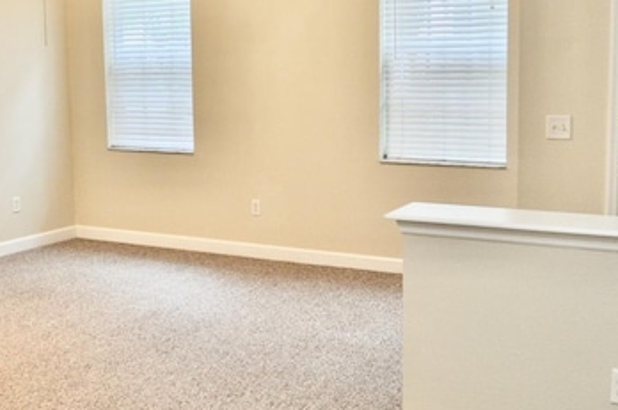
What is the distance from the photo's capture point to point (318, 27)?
18.3ft

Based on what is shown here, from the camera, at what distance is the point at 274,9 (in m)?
5.69

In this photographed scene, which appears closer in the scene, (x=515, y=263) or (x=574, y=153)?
(x=515, y=263)

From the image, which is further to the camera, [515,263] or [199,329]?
[199,329]

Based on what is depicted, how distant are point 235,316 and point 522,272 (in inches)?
87.3

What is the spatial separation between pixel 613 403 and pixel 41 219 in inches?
191

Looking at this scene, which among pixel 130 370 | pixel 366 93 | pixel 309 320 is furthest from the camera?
pixel 366 93

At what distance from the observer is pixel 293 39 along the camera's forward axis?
5664 millimetres

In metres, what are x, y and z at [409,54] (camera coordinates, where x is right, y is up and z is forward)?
(0.65, 0.98, 5.36)

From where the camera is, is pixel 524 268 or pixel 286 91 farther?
pixel 286 91

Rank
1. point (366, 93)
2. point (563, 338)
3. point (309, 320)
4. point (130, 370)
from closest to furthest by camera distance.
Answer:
point (563, 338)
point (130, 370)
point (309, 320)
point (366, 93)

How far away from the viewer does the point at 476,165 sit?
523cm

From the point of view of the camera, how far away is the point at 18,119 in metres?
6.11

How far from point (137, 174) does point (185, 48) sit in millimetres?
1085

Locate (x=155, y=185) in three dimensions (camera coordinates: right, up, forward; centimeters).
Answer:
(-121, 15, 636)

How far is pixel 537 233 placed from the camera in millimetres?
2714

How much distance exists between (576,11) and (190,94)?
3.01m

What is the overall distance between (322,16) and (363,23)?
30 centimetres

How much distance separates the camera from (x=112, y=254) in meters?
6.13

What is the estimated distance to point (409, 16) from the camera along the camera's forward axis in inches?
209

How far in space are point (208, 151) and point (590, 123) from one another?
2894 mm

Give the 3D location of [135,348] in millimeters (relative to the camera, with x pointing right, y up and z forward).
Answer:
(-876, -727, 4098)

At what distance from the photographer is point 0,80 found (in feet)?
19.5
